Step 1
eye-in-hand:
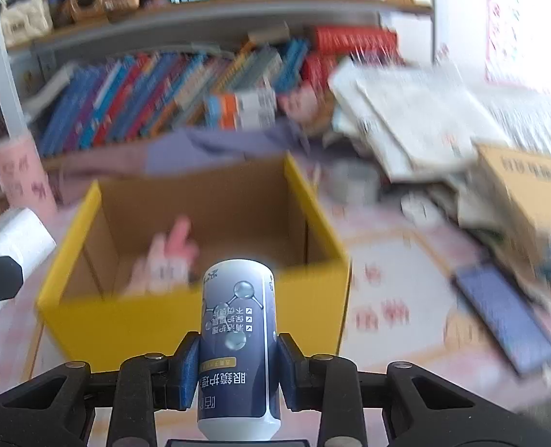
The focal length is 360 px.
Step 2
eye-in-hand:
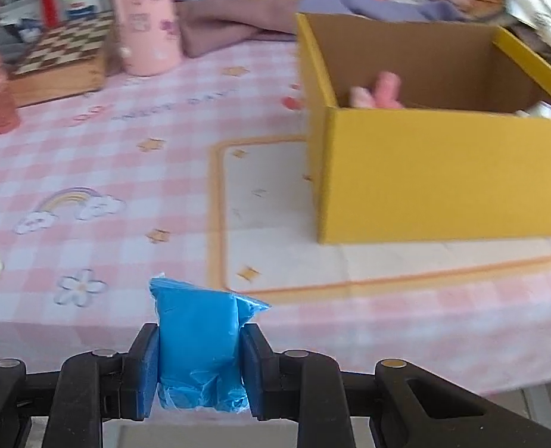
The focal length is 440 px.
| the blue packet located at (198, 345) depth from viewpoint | 13 cm |
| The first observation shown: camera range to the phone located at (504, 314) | 34 cm |
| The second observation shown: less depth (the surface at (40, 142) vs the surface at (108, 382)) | the surface at (108, 382) |
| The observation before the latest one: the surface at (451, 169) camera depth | 51 cm |
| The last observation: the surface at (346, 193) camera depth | 31 cm |
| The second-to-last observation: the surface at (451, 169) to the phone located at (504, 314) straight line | 26 cm |
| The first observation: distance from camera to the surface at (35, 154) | 51 cm |
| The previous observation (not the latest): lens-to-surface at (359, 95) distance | 62 cm |
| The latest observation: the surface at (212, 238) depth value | 35 cm |
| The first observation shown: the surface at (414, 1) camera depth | 68 cm |
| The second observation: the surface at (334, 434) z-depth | 7 cm |
